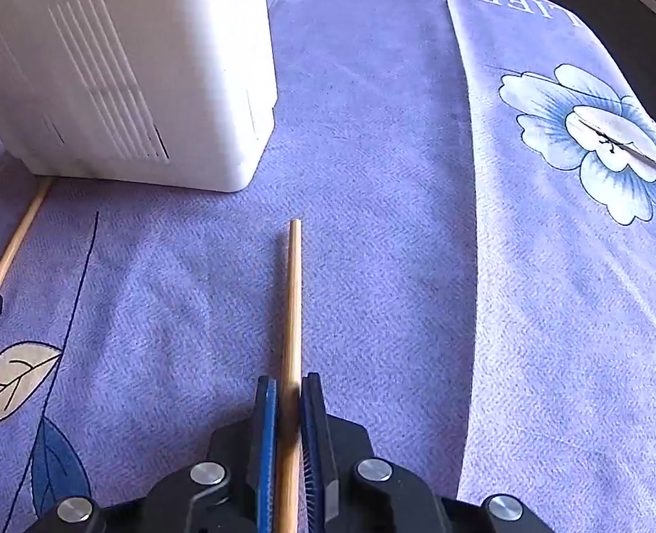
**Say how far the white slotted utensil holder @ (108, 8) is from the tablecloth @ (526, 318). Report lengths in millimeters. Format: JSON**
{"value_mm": 171}

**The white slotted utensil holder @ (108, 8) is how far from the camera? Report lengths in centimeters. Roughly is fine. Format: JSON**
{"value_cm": 9}

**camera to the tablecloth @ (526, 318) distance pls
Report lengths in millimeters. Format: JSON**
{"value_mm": 143}

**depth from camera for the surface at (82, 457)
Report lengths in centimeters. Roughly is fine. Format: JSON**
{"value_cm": 12}

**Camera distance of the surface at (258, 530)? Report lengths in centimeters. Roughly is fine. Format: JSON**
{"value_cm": 6}

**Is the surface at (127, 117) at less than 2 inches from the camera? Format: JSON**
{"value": false}

